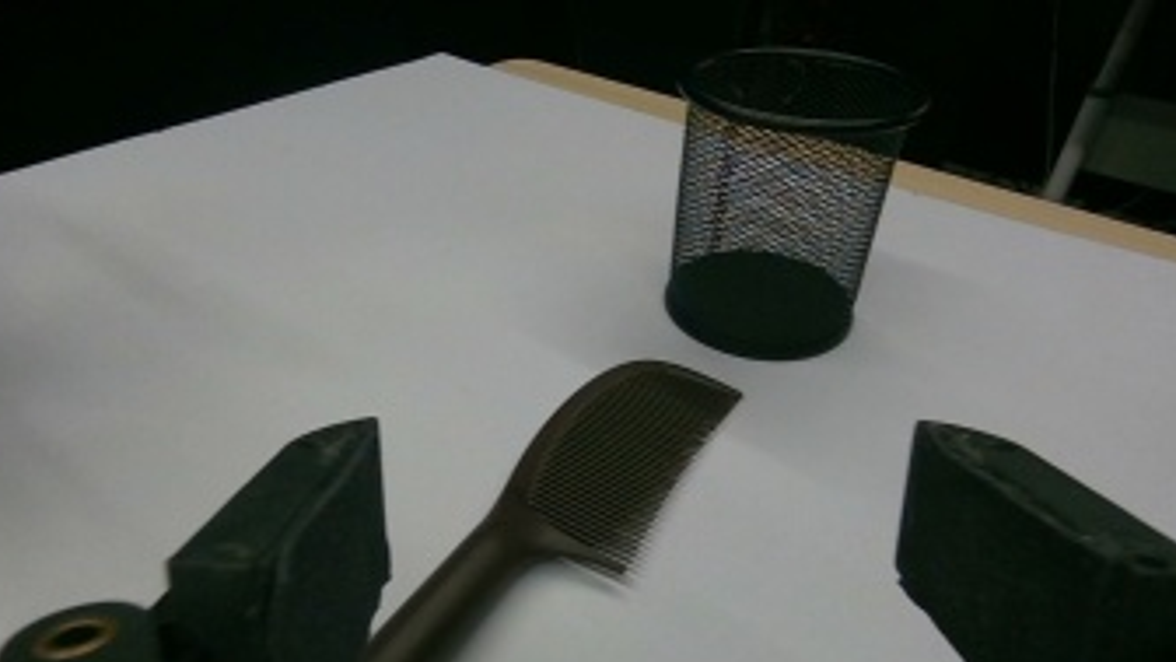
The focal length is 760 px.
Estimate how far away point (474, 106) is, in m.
0.53
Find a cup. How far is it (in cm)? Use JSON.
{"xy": [792, 232], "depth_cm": 27.8}
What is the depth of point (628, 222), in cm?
40.3
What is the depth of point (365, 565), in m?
0.09
